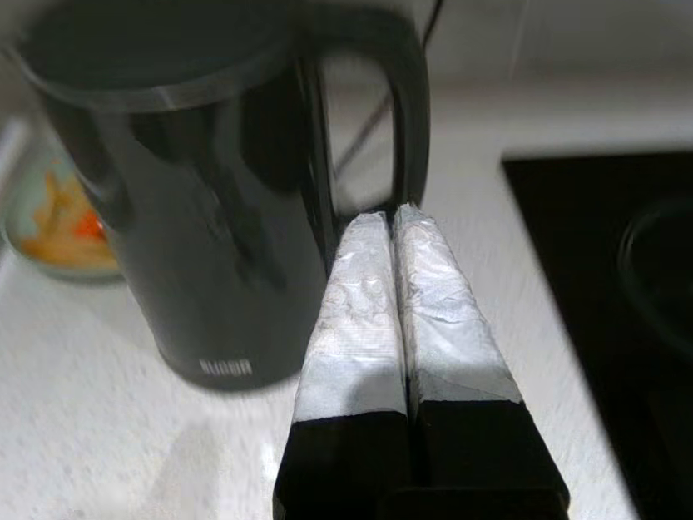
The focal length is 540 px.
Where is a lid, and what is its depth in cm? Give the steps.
Location: (164, 39)
Edge pixels: (22, 62), (293, 19)
Size in pixels = √((293 - 22)² + (62 - 19)²) = 274 px
Physical size ≈ 11.0 cm
Distance = focal length × physical size / size in pixels = 540 × 11.0 / 274 = 21.7 cm
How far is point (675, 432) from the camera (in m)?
0.357
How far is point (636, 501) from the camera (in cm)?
33.1
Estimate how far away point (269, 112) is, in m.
0.222
